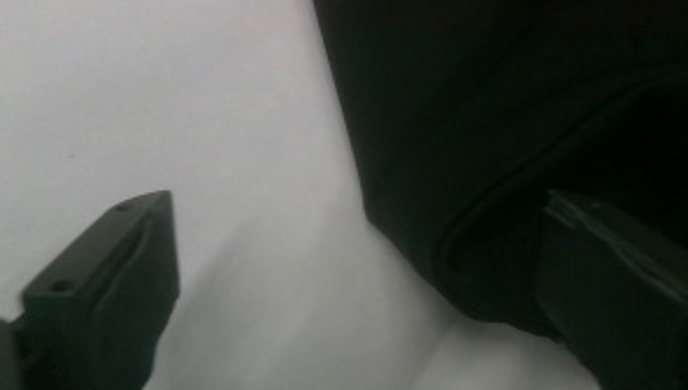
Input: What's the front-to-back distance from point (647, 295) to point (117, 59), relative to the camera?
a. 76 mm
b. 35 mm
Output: a. 76 mm
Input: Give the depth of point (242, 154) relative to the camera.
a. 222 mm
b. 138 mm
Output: b. 138 mm
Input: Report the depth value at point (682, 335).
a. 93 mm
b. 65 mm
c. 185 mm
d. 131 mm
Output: b. 65 mm
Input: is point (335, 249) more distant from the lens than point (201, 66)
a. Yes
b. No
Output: b. No
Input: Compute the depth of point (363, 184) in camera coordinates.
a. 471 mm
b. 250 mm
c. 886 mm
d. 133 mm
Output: d. 133 mm
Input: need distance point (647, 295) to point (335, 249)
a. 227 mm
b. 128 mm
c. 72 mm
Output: c. 72 mm
